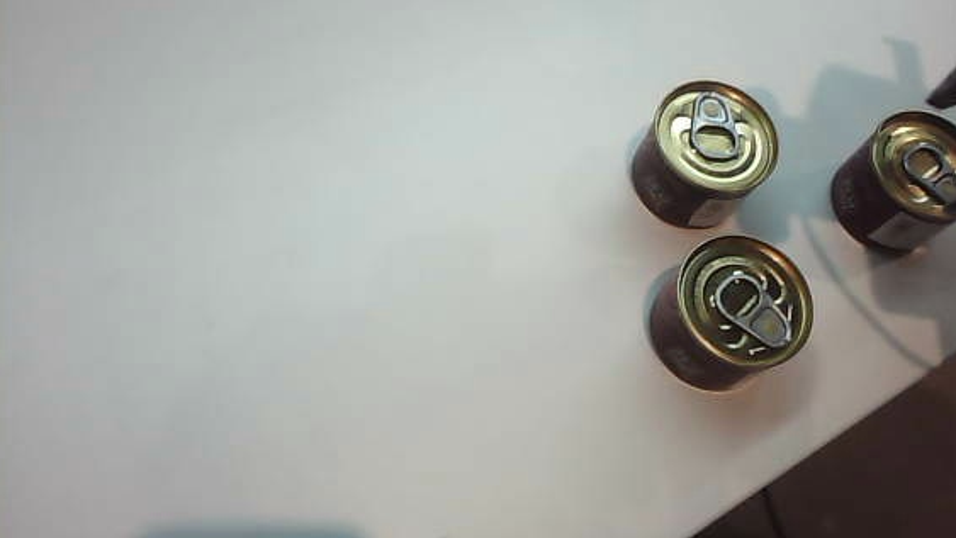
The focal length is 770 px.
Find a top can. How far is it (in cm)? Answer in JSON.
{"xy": [715, 133], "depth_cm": 32.1}
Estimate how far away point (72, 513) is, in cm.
25.4
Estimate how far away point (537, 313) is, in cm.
31.3
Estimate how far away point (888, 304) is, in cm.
34.6
